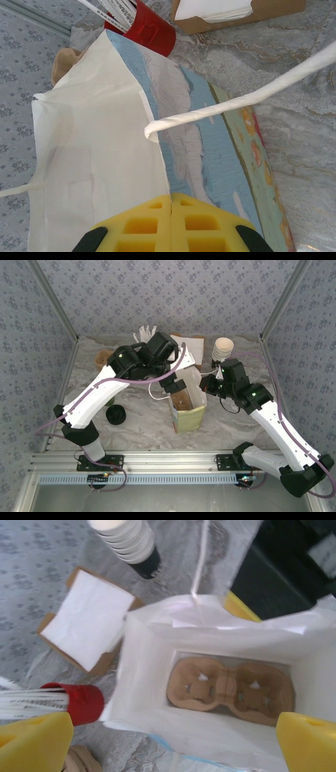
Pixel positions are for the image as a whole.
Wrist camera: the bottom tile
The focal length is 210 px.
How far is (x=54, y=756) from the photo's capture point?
81mm

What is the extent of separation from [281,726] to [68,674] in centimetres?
55.1

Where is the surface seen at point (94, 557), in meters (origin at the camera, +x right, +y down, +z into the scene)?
(-0.222, -0.261, 0.599)

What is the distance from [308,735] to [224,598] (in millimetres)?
149

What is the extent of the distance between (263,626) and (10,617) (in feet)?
1.94

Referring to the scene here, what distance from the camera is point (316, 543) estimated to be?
101 mm

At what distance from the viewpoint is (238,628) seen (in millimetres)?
244

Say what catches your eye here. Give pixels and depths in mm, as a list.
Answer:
- moulded cardboard cup carrier (228, 690): 370 mm

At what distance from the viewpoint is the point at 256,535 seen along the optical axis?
0.12 m

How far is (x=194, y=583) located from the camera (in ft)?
1.57

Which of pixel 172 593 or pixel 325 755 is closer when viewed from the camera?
pixel 325 755

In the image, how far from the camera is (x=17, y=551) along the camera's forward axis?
1.602ft

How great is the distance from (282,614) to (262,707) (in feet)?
0.90

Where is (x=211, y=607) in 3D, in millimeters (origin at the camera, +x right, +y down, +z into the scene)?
(41, -39, 207)

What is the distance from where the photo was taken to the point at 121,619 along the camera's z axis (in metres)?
0.47

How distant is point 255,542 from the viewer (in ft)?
0.41

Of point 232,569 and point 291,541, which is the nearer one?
point 291,541

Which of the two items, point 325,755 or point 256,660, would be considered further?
point 256,660
